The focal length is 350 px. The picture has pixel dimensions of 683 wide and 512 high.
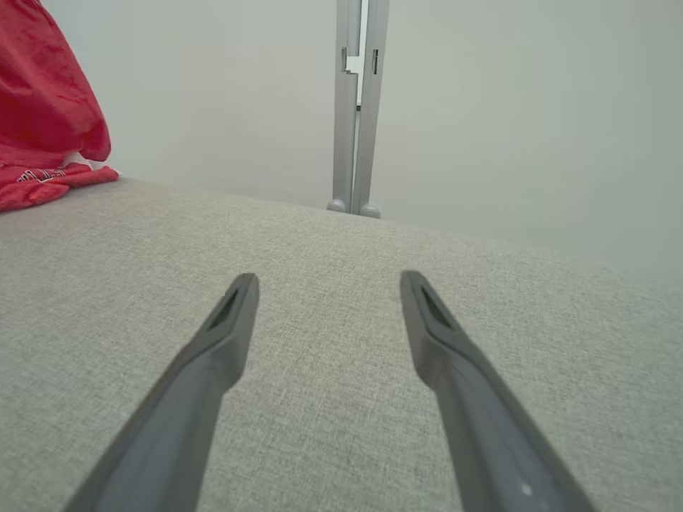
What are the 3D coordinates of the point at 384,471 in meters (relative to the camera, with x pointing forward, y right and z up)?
(0.145, 0.018, -0.088)

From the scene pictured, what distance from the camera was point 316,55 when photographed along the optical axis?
0.588 meters

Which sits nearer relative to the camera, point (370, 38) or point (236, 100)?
point (370, 38)

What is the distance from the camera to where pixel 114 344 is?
19.0 cm

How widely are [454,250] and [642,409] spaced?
0.529ft

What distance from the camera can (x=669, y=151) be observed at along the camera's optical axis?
1.728 ft

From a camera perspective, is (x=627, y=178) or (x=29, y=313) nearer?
(x=29, y=313)

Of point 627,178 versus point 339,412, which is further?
point 627,178

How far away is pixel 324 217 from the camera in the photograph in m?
0.354

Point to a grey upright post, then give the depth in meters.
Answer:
(348,107), 0.617 meters

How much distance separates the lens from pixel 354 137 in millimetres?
643

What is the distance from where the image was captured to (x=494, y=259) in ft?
0.983

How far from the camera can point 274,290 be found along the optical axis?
0.239m

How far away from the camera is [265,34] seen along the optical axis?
0.590 m

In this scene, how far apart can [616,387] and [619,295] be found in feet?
0.347

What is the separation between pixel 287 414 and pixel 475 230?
0.587 metres

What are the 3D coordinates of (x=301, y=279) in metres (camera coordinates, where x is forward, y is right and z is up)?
(0.252, -0.029, -0.017)

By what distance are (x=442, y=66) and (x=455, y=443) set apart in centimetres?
59.8
